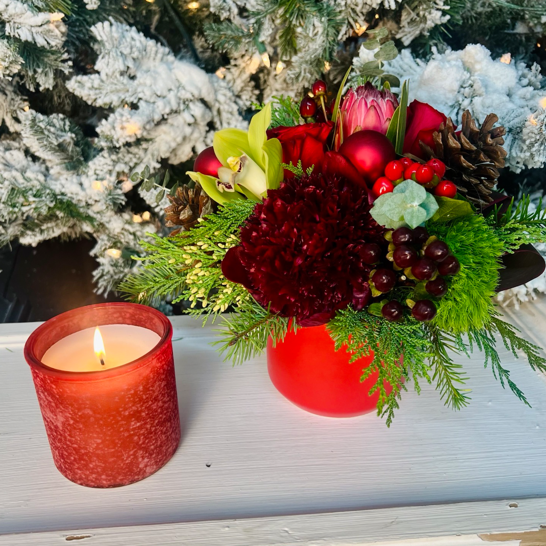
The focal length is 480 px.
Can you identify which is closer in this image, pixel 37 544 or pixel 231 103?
pixel 37 544

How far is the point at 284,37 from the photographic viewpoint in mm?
657

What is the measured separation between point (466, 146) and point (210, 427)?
14.4 inches

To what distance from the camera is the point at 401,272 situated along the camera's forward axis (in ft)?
1.28

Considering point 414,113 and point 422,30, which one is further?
point 422,30

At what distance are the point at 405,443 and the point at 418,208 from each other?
261 mm

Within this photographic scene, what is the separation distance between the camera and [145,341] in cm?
48

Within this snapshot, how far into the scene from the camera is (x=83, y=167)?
0.69m

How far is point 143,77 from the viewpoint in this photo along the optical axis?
0.66 m

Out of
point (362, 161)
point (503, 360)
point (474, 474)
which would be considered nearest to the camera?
point (362, 161)

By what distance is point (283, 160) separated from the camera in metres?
0.44

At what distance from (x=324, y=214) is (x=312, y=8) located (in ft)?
1.34

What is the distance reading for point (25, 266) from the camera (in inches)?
29.3

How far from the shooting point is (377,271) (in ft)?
1.16

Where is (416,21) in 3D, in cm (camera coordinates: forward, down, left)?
(66, -34, -20)

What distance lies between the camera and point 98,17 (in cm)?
64

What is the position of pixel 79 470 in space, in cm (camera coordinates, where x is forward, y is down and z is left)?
(42, 17, 17)

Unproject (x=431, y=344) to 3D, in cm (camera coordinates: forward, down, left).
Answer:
(38, 6, -13)

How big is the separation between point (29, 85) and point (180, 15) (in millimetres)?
228

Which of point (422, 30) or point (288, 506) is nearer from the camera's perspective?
point (288, 506)

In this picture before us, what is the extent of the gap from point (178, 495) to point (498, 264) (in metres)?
0.33

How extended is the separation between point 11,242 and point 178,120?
315 millimetres

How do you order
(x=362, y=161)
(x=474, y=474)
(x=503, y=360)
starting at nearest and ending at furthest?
(x=362, y=161) → (x=474, y=474) → (x=503, y=360)
